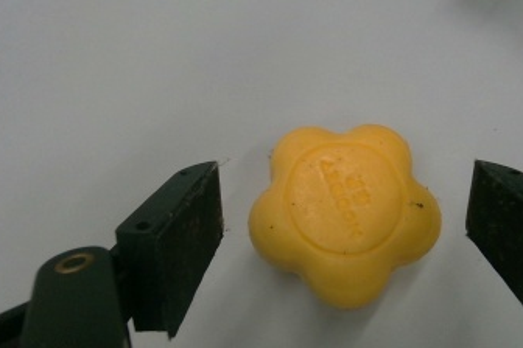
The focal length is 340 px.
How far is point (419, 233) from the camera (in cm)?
10.8
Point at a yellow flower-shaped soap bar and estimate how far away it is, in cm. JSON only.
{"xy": [344, 215], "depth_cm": 10.7}
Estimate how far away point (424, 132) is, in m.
0.158
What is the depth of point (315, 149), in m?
0.117
